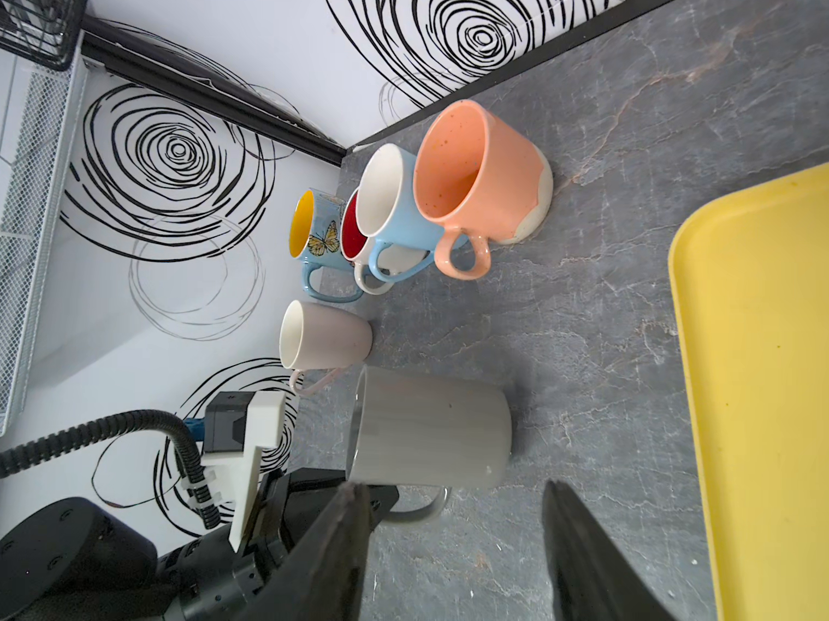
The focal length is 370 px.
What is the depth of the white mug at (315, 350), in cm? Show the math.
Actual size ≈ 10.9 cm
Edges: (279, 343), (361, 360)
Size in pixels = √((361 - 279)² + (360 - 343)²) = 84 px
Distance from the camera = focal length × actual size / size in pixels = 370 × 10.9 / 84 = 48.0 cm
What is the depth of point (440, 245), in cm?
28.5
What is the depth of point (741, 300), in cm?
20.6
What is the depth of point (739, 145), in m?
0.22
